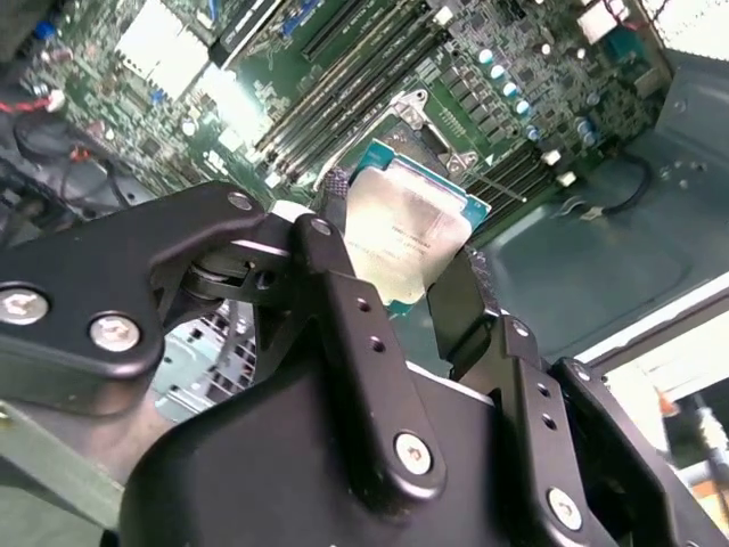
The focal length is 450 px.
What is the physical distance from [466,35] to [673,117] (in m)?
0.125

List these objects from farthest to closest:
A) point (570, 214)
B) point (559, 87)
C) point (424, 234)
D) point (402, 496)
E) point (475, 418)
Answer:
point (570, 214), point (559, 87), point (424, 234), point (475, 418), point (402, 496)

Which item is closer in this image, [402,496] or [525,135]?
[402,496]

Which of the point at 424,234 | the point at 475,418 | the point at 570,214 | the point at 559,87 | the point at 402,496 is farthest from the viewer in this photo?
the point at 570,214

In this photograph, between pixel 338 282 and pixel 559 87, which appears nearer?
pixel 338 282

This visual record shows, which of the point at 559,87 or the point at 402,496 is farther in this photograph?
the point at 559,87

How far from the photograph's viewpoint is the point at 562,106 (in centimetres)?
29.4

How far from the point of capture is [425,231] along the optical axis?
0.145m

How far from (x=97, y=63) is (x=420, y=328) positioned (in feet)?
0.933

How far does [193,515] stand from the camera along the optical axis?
0.049 m

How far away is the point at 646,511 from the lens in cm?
8.3

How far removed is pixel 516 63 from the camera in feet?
0.921

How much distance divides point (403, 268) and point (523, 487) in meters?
0.091

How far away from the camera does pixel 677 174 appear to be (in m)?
0.252

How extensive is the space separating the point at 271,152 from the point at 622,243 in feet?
0.746

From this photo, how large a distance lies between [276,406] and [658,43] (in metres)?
0.287

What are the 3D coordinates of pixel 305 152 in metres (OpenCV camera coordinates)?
(-0.039, -0.082, 0.313)

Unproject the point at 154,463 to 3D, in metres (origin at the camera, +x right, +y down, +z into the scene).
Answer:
(-0.025, 0.023, 0.054)

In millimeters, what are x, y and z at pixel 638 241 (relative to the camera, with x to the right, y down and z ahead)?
(151, -17, 245)

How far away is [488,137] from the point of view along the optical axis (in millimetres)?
304

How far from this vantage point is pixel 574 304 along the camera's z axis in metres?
0.248

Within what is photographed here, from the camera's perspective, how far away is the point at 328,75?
0.941 feet
